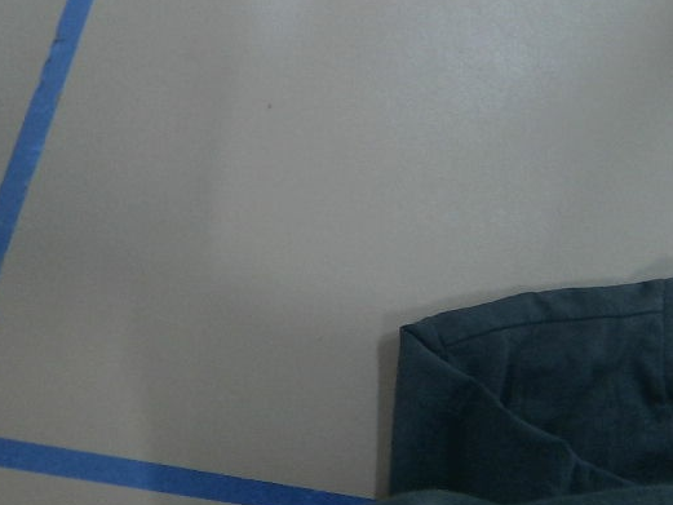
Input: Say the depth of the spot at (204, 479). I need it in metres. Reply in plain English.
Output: The range from the camera to the spot at (204, 479) is 0.237 m.
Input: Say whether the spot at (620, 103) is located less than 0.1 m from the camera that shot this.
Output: no
